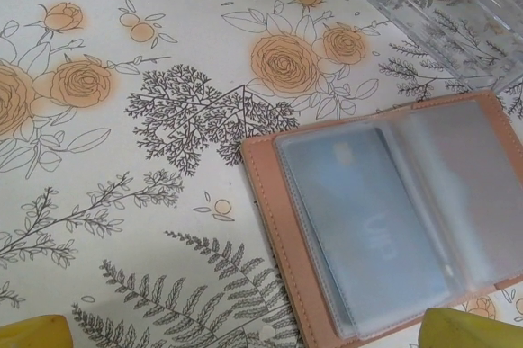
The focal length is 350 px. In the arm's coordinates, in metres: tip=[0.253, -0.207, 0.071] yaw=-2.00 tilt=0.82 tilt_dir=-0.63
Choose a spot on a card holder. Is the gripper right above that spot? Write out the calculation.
Card holder: pixel (266, 218)
Where the gripper would land: (216, 329)
Gap right in the picture: about 0.021 m
Gap up in the picture: about 0.047 m
Picture right, in the arm's axes = (cos(yaw), sin(yaw)) = (cos(-2.00), sin(-2.00)) = (-0.416, -0.909)
Picture up, in the arm's axes = (-sin(yaw), cos(yaw)) = (0.909, -0.416)
Move = gap right * picture right + gap up * picture up = 0.021 * (-0.416, -0.909) + 0.047 * (0.909, -0.416) = (0.034, -0.039) m
Goal = tip + move = (0.253, -0.207) + (0.034, -0.039) = (0.287, -0.246) m
Length of the move = sqrt(0.034^2 + (-0.039)^2) = 0.052 m
Lined up (within 0.02 m)? 0.052 >= 0.02, so no
